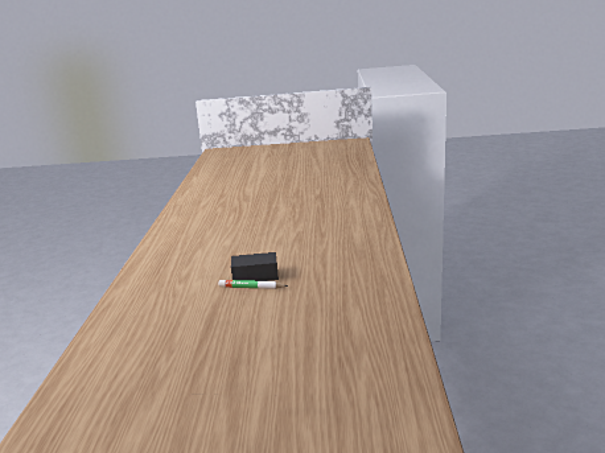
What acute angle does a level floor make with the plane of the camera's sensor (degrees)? 69 deg
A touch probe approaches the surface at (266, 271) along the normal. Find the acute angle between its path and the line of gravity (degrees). 89 deg
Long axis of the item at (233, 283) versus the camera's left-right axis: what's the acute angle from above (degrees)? 11 deg
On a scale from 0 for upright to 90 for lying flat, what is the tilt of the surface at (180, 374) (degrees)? 90 deg
